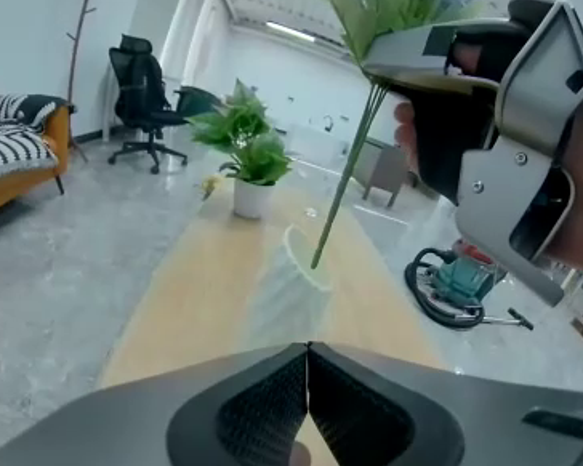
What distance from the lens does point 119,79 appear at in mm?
1559

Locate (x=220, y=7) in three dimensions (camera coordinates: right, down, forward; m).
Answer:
(-1.614, -4.797, 3.946)

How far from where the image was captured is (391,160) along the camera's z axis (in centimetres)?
279.3

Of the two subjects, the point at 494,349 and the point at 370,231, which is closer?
the point at 494,349

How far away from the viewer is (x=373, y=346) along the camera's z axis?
1.211 feet

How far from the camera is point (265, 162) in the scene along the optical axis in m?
0.562

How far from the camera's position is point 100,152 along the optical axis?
6.075 ft

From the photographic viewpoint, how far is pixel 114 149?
1.999 meters

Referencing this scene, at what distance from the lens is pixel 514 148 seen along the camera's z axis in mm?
76

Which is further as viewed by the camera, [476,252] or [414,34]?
[476,252]

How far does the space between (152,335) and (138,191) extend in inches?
60.51

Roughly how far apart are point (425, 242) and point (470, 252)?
1.048 metres

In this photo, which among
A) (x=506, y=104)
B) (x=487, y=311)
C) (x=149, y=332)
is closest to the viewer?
(x=506, y=104)

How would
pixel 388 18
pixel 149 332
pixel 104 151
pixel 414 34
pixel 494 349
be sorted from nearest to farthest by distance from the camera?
pixel 414 34
pixel 388 18
pixel 149 332
pixel 494 349
pixel 104 151

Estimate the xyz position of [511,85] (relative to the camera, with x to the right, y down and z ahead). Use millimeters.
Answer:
(84, -57, 63)

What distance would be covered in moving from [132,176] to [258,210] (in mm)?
1553

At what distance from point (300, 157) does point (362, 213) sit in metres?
1.907

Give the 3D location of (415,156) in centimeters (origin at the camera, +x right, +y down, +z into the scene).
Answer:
(9.0, -5.6, 15.9)

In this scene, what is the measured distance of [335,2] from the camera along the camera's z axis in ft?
0.422

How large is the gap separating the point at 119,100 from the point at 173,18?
8.156 feet

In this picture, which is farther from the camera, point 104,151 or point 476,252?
point 104,151

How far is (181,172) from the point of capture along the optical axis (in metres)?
1.995

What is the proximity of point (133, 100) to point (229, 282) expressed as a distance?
196.3cm
